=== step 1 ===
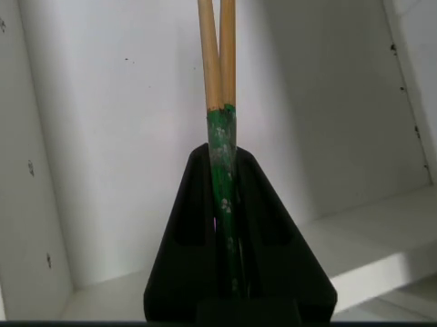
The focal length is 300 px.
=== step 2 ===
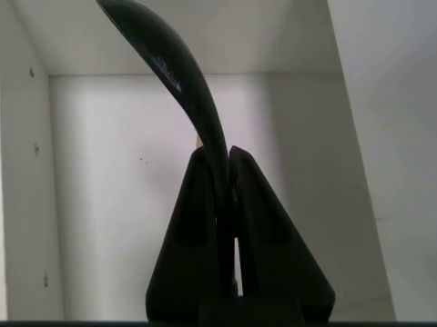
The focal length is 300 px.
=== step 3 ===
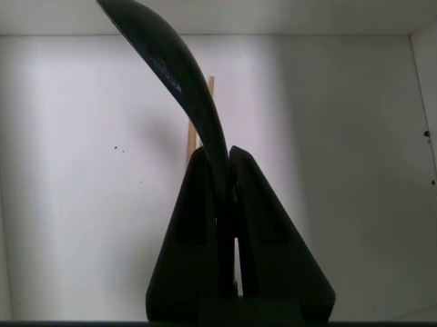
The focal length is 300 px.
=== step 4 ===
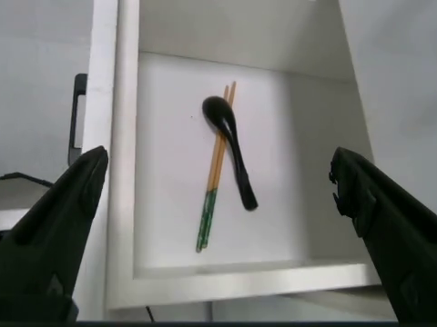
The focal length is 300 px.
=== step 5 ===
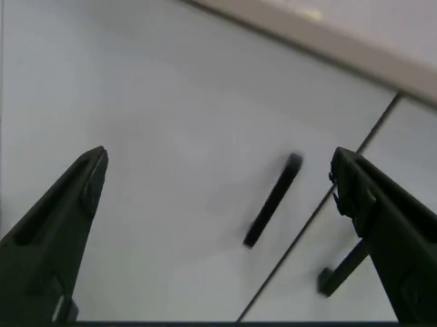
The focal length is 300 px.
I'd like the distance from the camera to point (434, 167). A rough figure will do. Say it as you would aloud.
two hundred forty-one millimetres
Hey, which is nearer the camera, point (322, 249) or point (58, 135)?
point (322, 249)
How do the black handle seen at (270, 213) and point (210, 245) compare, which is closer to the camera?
the black handle seen at (270, 213)
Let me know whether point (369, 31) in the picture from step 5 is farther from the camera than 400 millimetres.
nope
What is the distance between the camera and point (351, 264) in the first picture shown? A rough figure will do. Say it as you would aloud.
one hundred seventy-six millimetres
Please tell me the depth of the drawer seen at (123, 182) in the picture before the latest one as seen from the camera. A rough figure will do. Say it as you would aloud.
two hundred twenty-two millimetres
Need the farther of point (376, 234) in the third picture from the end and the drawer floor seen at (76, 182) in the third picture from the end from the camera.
point (376, 234) in the third picture from the end
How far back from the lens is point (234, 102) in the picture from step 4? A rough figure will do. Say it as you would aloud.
four hundred thirty-six millimetres
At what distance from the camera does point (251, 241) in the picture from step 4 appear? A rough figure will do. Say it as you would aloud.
three hundred eighty-four millimetres
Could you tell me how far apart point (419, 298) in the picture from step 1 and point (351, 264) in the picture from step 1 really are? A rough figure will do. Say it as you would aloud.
forty-five millimetres
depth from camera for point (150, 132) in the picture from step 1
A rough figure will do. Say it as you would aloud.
two hundred seventy-three millimetres
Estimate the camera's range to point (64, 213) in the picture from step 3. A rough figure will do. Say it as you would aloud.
two hundred fifteen millimetres
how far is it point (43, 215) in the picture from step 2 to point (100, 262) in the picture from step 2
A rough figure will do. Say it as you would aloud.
eighty millimetres
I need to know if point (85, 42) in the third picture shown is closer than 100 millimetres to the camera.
nope
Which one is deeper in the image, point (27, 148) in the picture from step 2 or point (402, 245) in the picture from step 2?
point (27, 148) in the picture from step 2
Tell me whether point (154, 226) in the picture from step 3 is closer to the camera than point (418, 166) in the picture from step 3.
yep
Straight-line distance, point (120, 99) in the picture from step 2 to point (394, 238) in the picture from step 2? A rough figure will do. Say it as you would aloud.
two hundred seventy millimetres
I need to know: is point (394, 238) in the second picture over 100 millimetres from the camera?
yep
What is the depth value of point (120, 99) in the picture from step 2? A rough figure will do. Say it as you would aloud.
three hundred nine millimetres
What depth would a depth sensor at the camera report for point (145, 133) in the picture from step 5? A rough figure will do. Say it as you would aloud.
three hundred five millimetres
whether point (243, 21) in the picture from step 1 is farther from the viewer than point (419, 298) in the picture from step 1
yep
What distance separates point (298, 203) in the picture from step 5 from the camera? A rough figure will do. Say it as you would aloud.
two hundred eighty-five millimetres
